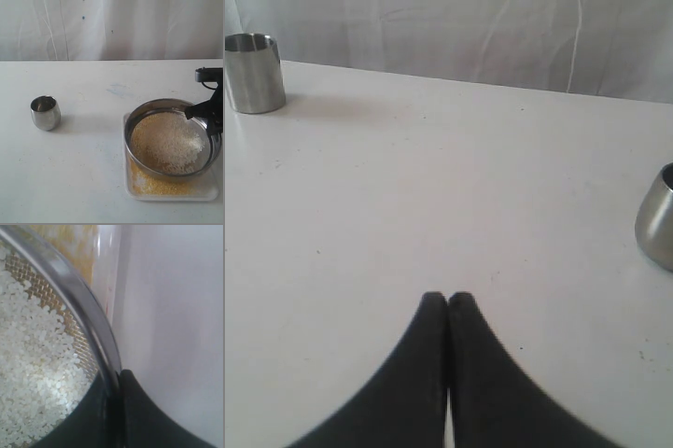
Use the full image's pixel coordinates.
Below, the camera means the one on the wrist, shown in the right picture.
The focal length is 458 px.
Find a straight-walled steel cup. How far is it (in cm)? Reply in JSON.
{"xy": [251, 71], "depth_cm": 56.7}
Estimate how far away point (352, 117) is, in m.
0.62
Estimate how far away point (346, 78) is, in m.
0.73
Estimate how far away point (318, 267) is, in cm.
37.4
